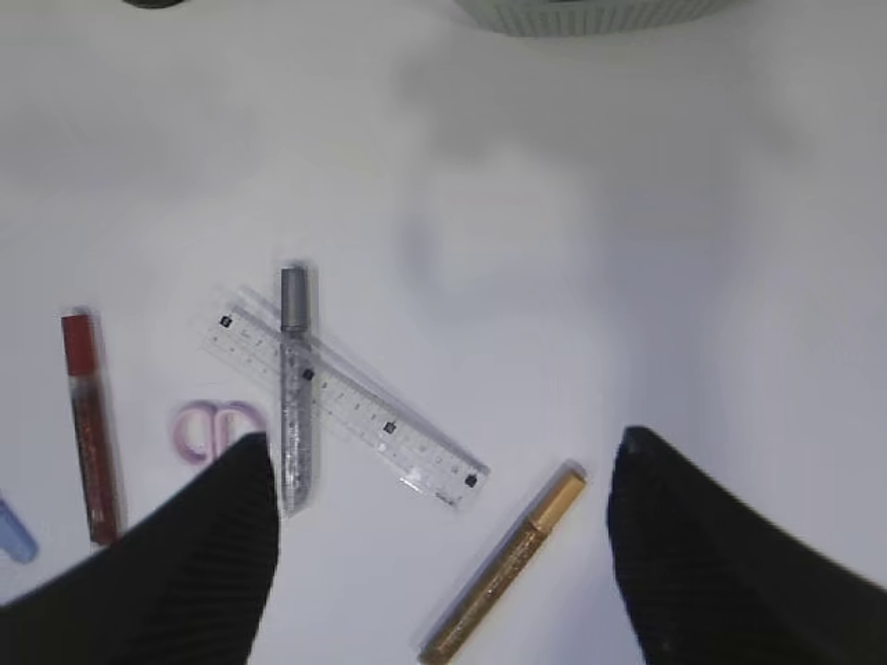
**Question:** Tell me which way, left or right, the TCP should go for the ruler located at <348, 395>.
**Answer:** Left.

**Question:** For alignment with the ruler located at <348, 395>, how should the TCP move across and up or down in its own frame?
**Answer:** Left: 4.4 centimeters and down: 11.5 centimeters.

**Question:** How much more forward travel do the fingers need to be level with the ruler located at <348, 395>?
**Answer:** 20.4 centimeters.

